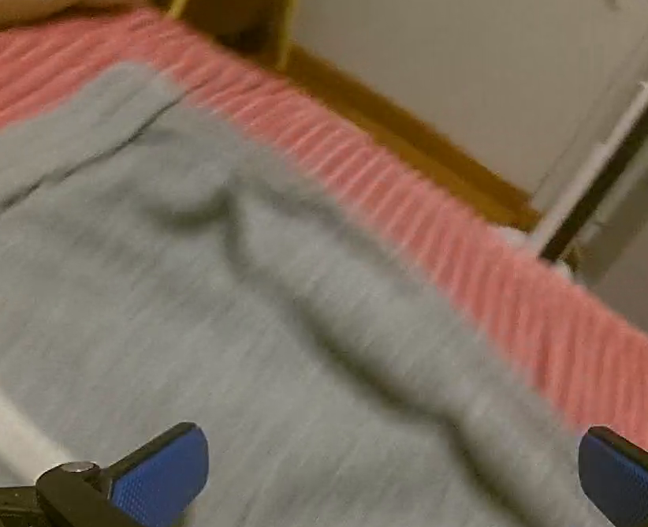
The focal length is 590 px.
Question: camera to the surface at (400, 345) distance pls
Give it in mm. Number only.
Answer: 268

Question: From the camera, how far is the surface at (296, 65) in mm? Number only.
Answer: 1877

Question: Is the surface at (52, 307) in excess of 100 mm from the lens? (yes/no)
Answer: yes

Question: Please estimate how far the surface at (50, 391) lies from the surface at (400, 345). Give it in mm. Number only.
Answer: 154

Question: I'd like to know the distance between the surface at (318, 469) and the surface at (273, 451). Give it in mm. Number only.
Answer: 17

